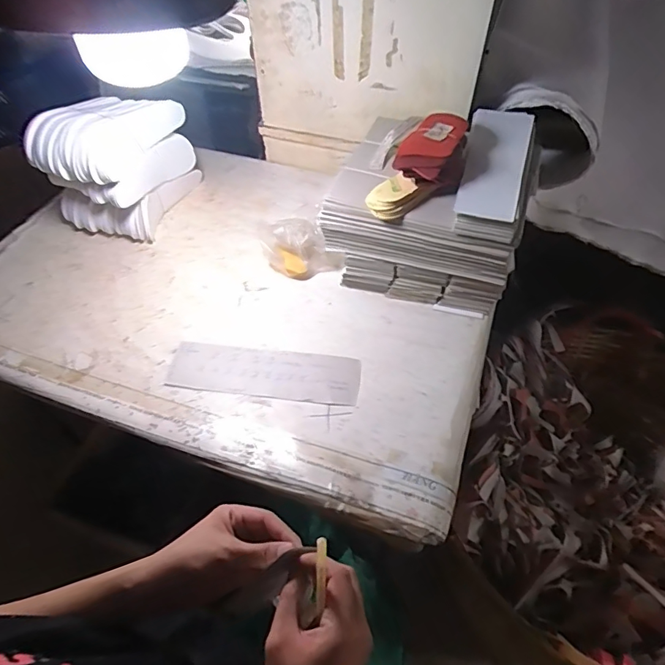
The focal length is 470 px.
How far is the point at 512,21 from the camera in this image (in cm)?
115.5

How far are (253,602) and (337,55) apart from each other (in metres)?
0.95

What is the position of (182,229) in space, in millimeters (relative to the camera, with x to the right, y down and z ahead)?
(-335, -231, 1060)

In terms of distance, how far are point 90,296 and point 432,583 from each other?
932 millimetres

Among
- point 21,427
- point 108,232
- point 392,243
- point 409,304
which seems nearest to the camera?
point 392,243

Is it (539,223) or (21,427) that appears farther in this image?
(21,427)

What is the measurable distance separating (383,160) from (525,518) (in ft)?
2.73

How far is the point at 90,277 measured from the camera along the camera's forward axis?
994 mm

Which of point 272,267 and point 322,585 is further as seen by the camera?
point 272,267

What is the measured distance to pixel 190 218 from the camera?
1084 millimetres

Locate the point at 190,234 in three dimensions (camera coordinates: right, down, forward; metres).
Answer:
(-0.314, -0.218, 1.051)

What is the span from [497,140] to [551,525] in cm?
83.0

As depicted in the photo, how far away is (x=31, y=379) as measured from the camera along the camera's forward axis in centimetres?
82.8

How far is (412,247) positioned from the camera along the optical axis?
2.670 ft

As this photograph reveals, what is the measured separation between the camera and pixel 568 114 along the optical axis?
928 millimetres

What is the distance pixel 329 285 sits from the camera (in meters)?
0.94

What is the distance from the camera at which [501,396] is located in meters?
1.13

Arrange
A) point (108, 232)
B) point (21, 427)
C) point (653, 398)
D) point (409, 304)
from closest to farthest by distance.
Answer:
point (409, 304) → point (108, 232) → point (653, 398) → point (21, 427)

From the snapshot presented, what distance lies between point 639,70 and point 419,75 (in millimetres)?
678

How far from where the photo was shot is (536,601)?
40.99 inches

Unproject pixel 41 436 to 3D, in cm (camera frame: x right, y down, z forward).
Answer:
(-81.4, 29.2, 132.5)

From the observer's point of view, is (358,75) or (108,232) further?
(108,232)

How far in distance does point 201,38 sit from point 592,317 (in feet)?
4.16
